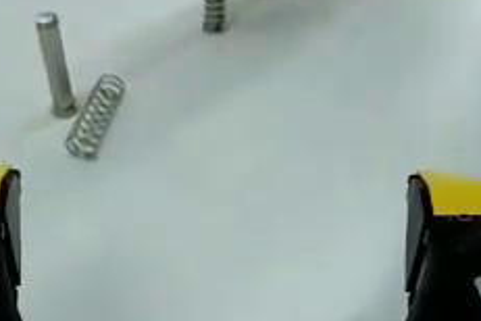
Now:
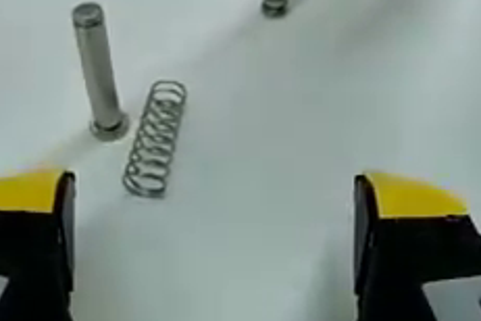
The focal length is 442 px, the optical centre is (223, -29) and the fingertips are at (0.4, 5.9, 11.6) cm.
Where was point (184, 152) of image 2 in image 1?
[118, 130]
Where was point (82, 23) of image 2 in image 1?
[42, 26]
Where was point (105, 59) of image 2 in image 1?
[60, 55]
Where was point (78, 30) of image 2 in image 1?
[40, 31]
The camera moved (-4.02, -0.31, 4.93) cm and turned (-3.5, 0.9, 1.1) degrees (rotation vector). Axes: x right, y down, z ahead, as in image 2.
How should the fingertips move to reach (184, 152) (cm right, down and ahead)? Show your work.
Match in image 1: (118, 130)
Lens distortion: too large to triangulate
Depth by eye ≈ 16.3 cm
Right of the camera ≈ -1.6 cm
Down from the camera ≈ 7.1 cm
From the fingertips = (right, down, depth) - fingertips = (-1.6, 7.1, 16.3) - (0.4, 5.9, 11.6) = (-2.0, 1.2, 4.7) cm
Would closing now pinch that exact spot? no
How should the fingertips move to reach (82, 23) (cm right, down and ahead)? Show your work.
Match in image 1: (42, 26)
Lens distortion: too large to triangulate
Depth by eye ≈ 14.4 cm
Right of the camera ≈ -4.8 cm
Down from the camera ≈ 1.8 cm
From the fingertips = (right, down, depth) - fingertips = (-4.8, 1.8, 14.4) - (0.4, 5.9, 11.6) = (-5.2, -4.1, 2.8) cm
Would closing now pinch that exact spot? no
